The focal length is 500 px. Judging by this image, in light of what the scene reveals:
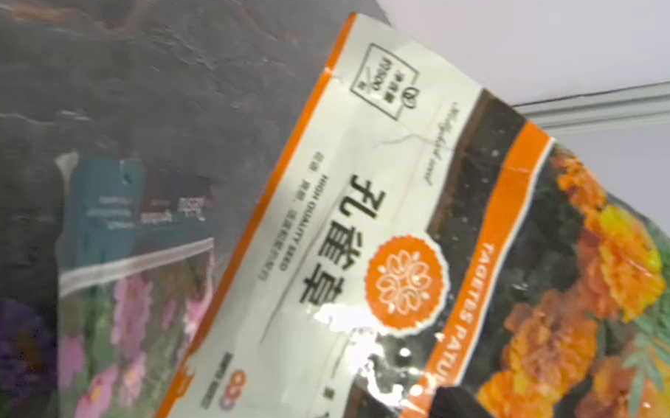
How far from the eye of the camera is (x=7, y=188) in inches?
4.71

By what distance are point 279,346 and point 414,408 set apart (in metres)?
0.034

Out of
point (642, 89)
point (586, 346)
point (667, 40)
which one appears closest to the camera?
point (586, 346)

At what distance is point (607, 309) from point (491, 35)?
48.1 centimetres

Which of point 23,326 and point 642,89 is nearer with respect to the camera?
point 23,326

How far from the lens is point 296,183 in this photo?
12.1 centimetres

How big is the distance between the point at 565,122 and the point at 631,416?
2.194 feet

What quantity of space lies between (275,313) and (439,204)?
0.155 feet

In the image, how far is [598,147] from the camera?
2.459ft

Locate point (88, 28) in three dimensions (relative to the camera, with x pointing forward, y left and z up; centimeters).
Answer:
(14.4, 8.0, 5.5)

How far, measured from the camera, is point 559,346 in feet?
0.461

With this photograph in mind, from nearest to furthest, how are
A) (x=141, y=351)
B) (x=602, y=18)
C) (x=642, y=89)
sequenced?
(x=141, y=351) → (x=602, y=18) → (x=642, y=89)

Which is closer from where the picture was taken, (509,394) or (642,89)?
(509,394)

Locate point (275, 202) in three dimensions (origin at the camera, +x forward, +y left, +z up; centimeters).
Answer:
(12.0, 1.5, 0.2)

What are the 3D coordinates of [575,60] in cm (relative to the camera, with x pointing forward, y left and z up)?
(64.1, -27.7, 17.0)

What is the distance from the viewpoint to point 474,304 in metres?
0.134

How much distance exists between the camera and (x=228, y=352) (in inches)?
4.64

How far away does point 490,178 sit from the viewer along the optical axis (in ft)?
0.444

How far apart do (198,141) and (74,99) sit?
6.3cm

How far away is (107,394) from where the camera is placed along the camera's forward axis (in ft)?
0.488

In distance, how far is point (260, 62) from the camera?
9.73 inches

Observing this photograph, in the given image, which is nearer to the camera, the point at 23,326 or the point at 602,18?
the point at 23,326

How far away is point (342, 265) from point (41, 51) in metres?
0.103
